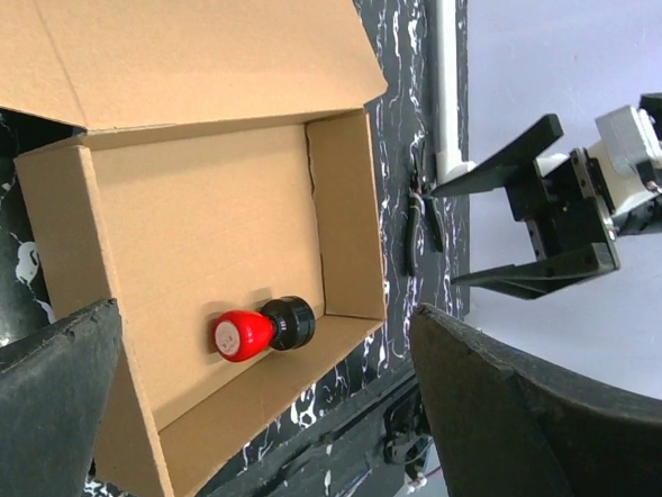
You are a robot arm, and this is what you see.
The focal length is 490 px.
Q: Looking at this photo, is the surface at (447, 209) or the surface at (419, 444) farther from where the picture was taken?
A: The surface at (447, 209).
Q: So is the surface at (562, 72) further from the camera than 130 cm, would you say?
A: No.
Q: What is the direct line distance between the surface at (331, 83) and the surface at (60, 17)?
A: Approx. 20.6 cm.
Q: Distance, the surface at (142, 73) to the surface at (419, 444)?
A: Approx. 59.6 cm.
